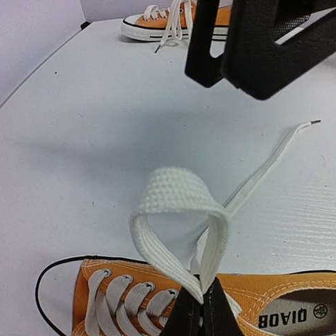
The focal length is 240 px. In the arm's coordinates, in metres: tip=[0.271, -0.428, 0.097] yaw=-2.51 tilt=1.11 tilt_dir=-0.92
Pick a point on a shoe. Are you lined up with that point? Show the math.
Shoe: pixel (315, 297)
Spot straight below the gripper: (210, 301)
Error right in the picture ≈ 0.077 m
Error up in the picture ≈ -0.007 m
Picture right, in the arm's axes = (cos(yaw), sin(yaw)) = (cos(-2.51), sin(-2.51)) = (-0.807, -0.590)
Picture up, in the arm's axes = (-sin(yaw), cos(yaw)) = (0.590, -0.807)
Move = error right × picture right + error up × picture up = 0.077 × (-0.807, -0.590) + (-0.007) × (0.590, -0.807) = (-0.066, -0.040) m
New position = tip + move = (0.271, -0.428) + (-0.066, -0.040) = (0.205, -0.468) m
Distance to move = √((-0.066)² + (-0.040)²) = 0.077 m
Lined up (within 0.02 m)? 0.077 ≥ 0.02, so no
